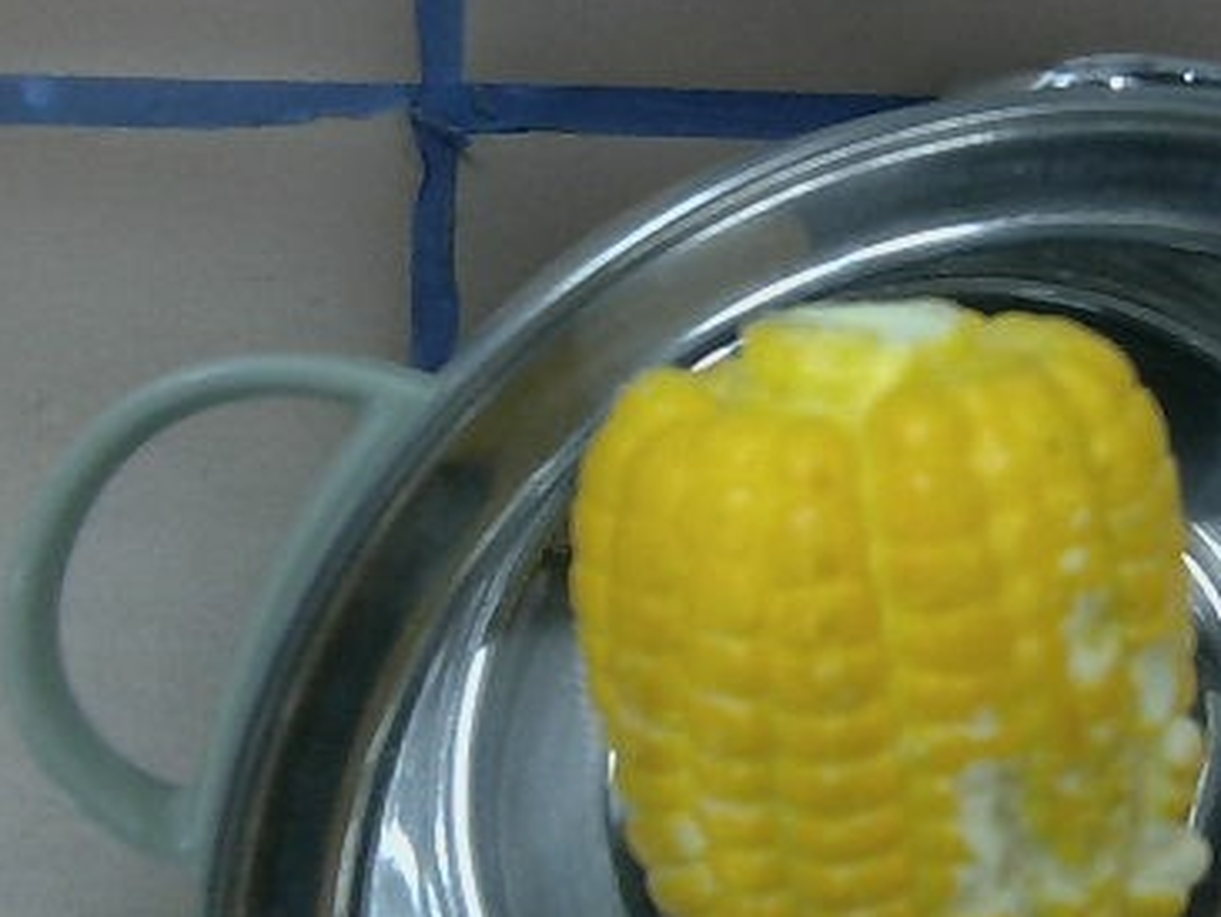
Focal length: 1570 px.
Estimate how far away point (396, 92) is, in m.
0.321
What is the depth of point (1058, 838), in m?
0.126
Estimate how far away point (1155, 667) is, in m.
0.129
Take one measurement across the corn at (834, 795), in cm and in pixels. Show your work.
Actual size: about 4.9 cm
Edge pixels: (627, 812), (1204, 767)
Size in pixels = sqrt((1204 - 627)^2 + (812 - 767)^2) = 579 px
